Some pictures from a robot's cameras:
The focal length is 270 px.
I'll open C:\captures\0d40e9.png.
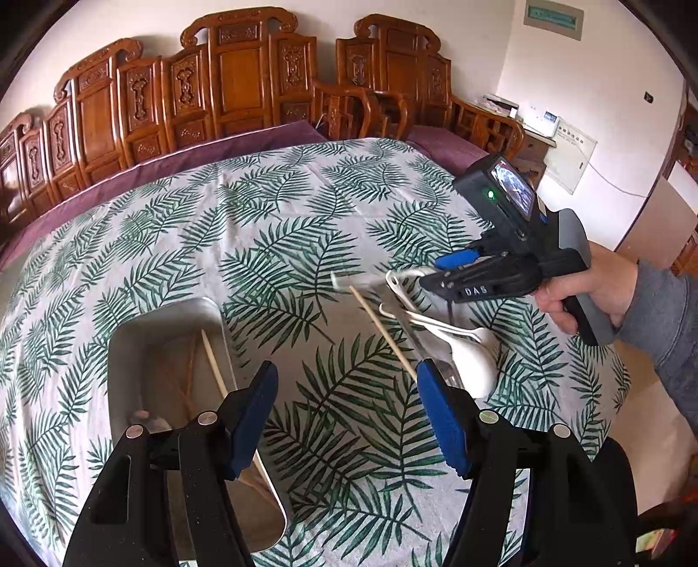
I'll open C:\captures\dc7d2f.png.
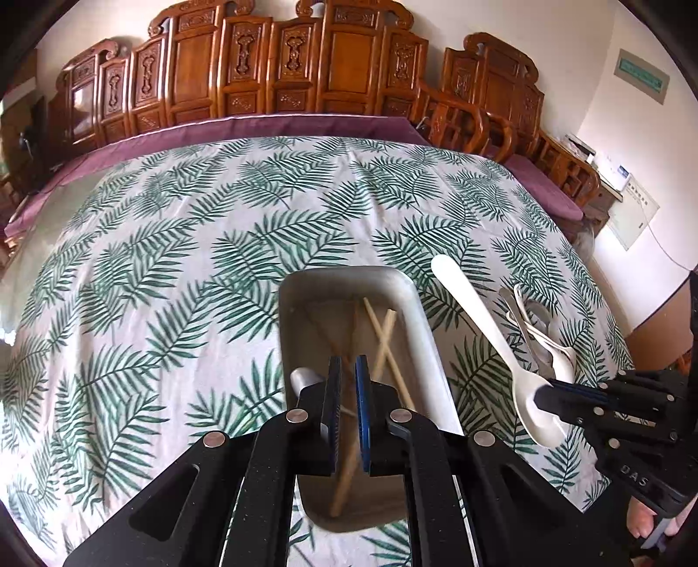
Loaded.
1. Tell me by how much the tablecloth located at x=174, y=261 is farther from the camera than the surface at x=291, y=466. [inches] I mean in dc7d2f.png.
Around 8.7 inches deeper.
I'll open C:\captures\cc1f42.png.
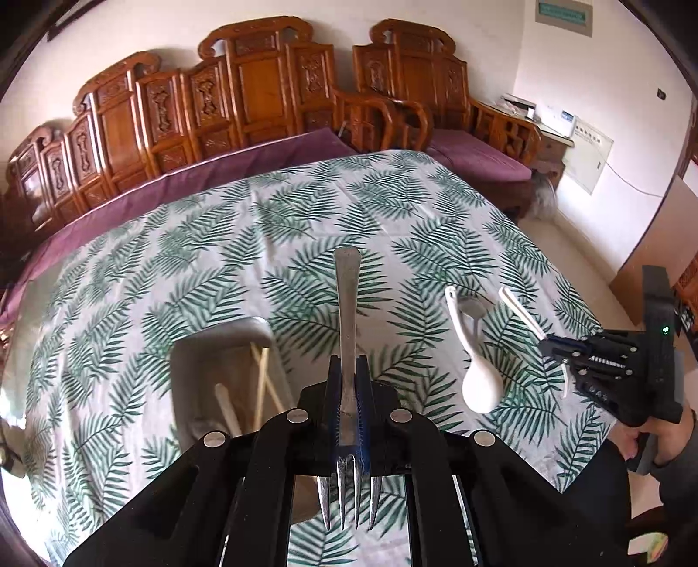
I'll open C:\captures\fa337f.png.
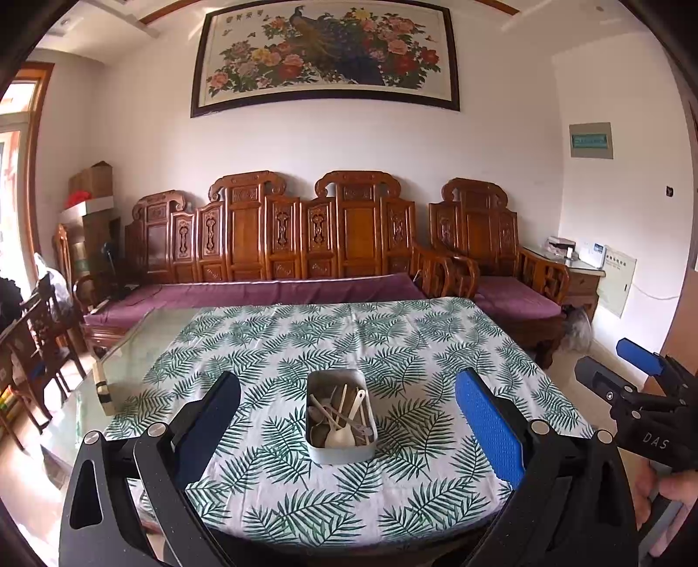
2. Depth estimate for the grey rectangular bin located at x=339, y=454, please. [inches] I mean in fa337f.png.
That's 15.4 inches.
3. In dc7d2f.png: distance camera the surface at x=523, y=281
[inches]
Estimated at 14.1 inches.
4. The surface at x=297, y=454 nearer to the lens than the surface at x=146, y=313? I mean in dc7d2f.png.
Yes
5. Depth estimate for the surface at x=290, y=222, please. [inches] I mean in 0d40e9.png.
Looks like 14.8 inches.
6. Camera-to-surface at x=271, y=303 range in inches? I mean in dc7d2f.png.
Approximately 10.7 inches.
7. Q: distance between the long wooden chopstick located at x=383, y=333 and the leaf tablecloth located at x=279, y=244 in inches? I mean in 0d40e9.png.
approx 7.1 inches
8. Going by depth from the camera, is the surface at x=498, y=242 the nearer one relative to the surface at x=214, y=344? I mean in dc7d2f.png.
No
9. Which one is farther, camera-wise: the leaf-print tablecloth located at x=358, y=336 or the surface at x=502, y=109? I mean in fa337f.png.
That's the surface at x=502, y=109.
